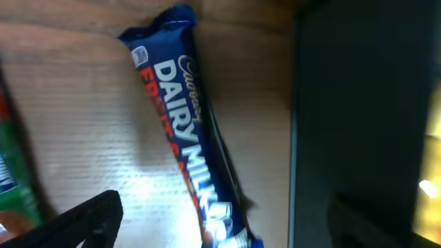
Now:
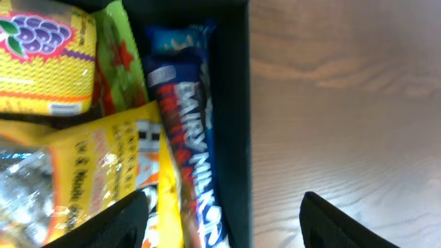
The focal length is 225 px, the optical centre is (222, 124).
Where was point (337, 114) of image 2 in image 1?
out of view
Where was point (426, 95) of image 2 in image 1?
out of view
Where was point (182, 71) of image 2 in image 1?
moved
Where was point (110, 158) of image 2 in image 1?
out of view
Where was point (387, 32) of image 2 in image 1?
out of view
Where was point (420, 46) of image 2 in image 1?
out of view
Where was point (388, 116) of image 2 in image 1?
out of view
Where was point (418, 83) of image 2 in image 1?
out of view
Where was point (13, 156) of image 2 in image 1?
out of view
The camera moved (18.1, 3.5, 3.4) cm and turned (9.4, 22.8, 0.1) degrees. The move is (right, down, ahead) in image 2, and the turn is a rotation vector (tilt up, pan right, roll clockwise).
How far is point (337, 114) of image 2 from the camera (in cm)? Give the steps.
In image 1: out of view, so can't triangulate
Depth ≈ 30.3 cm
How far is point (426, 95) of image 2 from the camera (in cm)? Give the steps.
In image 1: out of view, so can't triangulate
Depth ≈ 43.6 cm
